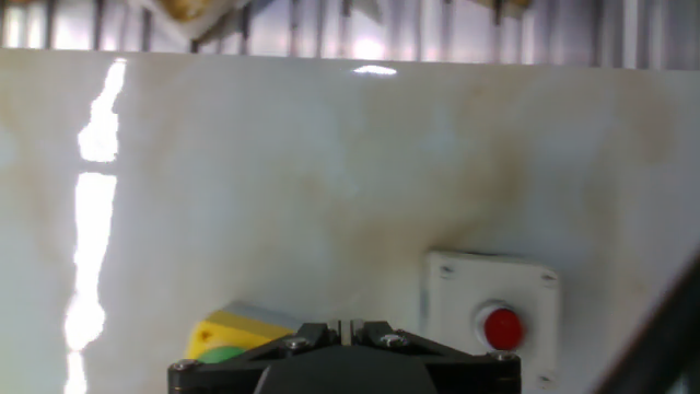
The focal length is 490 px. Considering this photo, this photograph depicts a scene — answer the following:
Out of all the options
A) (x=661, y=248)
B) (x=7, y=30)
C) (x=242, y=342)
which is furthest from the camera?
(x=7, y=30)

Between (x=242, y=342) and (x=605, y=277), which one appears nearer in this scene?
(x=242, y=342)

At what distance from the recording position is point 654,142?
37.9 cm

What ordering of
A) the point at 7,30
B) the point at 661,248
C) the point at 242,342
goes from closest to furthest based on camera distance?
the point at 242,342
the point at 661,248
the point at 7,30

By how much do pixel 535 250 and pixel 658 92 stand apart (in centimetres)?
15.4

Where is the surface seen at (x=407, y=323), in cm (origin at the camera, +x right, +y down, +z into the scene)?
(4.2, 10.1, 38.1)

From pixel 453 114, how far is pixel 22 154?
0.34 m

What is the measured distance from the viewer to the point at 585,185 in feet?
1.25

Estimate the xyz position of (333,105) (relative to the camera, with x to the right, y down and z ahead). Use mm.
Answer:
(-16, -68, 389)

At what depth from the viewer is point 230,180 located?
0.39 meters

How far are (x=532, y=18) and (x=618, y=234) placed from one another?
18.0 cm

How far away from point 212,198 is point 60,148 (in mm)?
129

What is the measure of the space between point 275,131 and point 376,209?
0.10 metres

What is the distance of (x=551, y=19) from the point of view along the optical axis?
0.39m

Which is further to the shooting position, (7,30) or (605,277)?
(7,30)

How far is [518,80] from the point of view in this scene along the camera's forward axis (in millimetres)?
385

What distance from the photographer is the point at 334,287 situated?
1.260 feet

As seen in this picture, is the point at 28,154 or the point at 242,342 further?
the point at 28,154

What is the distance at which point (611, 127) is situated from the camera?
381 millimetres

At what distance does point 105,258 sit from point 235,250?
4.07 inches

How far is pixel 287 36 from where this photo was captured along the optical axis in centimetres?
39.6

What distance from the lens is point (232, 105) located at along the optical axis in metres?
0.39

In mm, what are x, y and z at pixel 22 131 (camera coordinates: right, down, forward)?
(-265, -48, 397)
